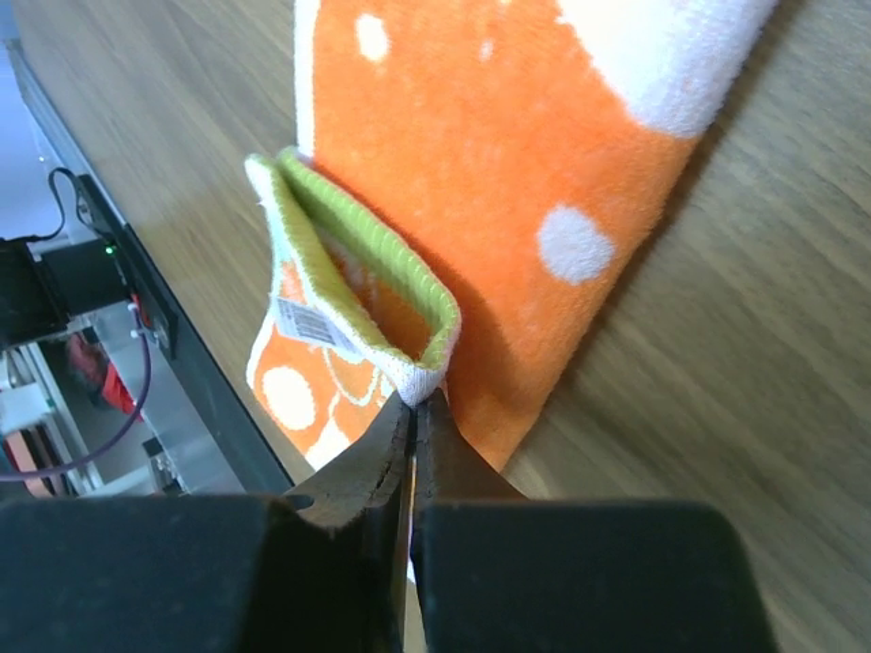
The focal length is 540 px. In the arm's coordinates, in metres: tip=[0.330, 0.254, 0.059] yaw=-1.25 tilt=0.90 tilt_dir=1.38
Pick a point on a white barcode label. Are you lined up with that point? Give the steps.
White barcode label: pixel (301, 323)
Spot straight below the gripper: (452, 382)
Gap right in the picture ~ -0.063 m
Gap up in the picture ~ 0.001 m
Picture right, in the arm's axes = (cos(yaw), sin(yaw)) = (cos(-1.25), sin(-1.25)) = (0.315, -0.949)
Picture up, in the arm's axes = (-sin(yaw), cos(yaw)) = (0.949, 0.315)
Move = gap right * picture right + gap up * picture up = -0.063 * (0.315, -0.949) + 0.001 * (0.949, 0.315) = (-0.019, 0.060) m
Target = tip + move = (0.330, 0.254) + (-0.019, 0.060) = (0.311, 0.314) m
Length of the move = sqrt((-0.019)**2 + 0.060**2) = 0.063 m
Lined up (within 0.02 m)? 0.063 >= 0.02, so no
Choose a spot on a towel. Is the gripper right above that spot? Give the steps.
Towel: pixel (515, 136)
Spot straight below the gripper: (452, 382)
Gap right in the picture ~ 0.017 m
Gap up in the picture ~ 0.069 m
Picture right, in the arm's axes = (cos(yaw), sin(yaw)) = (cos(-1.25), sin(-1.25)) = (0.315, -0.949)
Picture up, in the arm's axes = (-sin(yaw), cos(yaw)) = (0.949, 0.315)
Move = gap right * picture right + gap up * picture up = 0.017 * (0.315, -0.949) + 0.069 * (0.949, 0.315) = (0.071, 0.006) m
Target = tip + move = (0.330, 0.254) + (0.071, 0.006) = (0.401, 0.260) m
Length of the move = sqrt(0.071**2 + 0.006**2) = 0.071 m
Lined up (within 0.02 m)? 0.071 >= 0.02, so no
